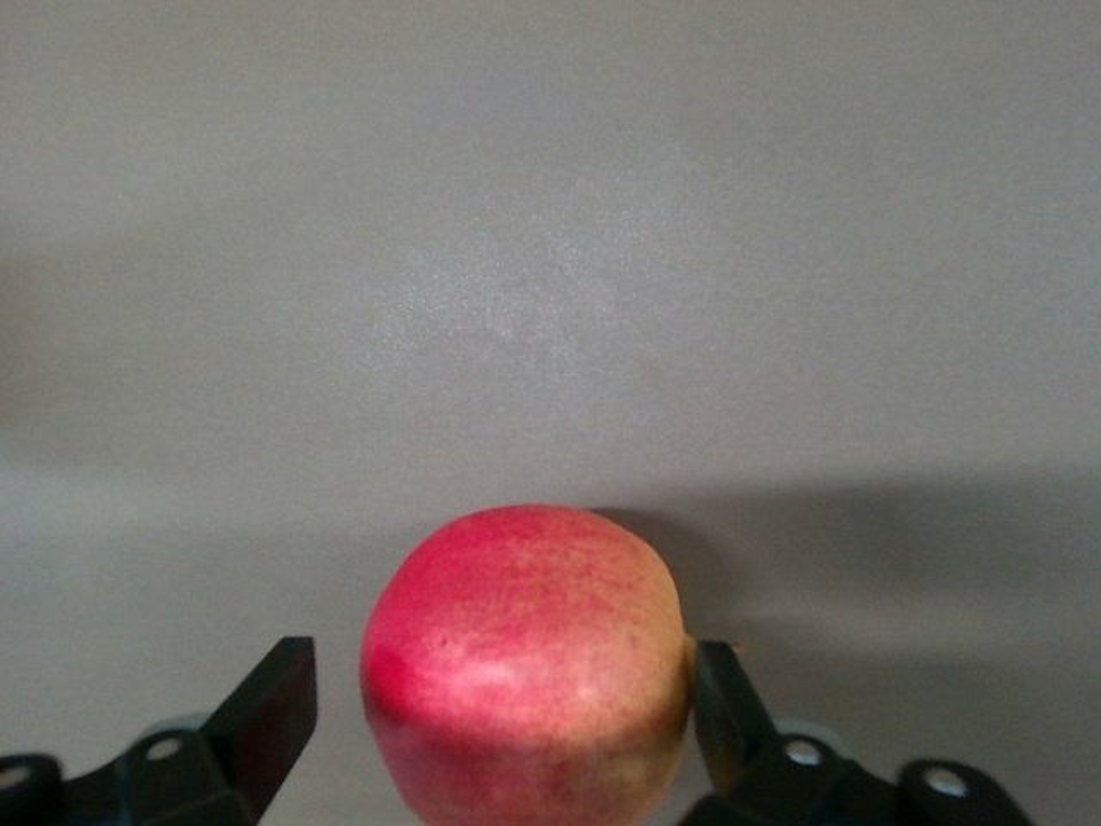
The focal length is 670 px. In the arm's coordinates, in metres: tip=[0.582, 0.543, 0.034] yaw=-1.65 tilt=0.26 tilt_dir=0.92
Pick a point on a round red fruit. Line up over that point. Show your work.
Round red fruit: at (525, 661)
Where the gripper would land: (511, 658)
Gap right in the image ~ 0.013 m
Gap up in the image ~ 0.011 m
Image right, in the arm's axes = (cos(yaw), sin(yaw)) = (cos(-1.65), sin(-1.65)) = (-0.079, -0.997)
Image up, in the arm's axes = (-sin(yaw), cos(yaw)) = (0.997, -0.079)
Move = gap right * image right + gap up * image up = 0.013 * (-0.079, -0.997) + 0.011 * (0.997, -0.079) = (0.010, -0.014) m
New position = tip + move = (0.582, 0.543) + (0.010, -0.014) = (0.592, 0.529) m
Distance to move = sqrt(0.010**2 + (-0.014)**2) = 0.017 m
Lined up already (within 0.02 m)? 0.017 < 0.02, so yes
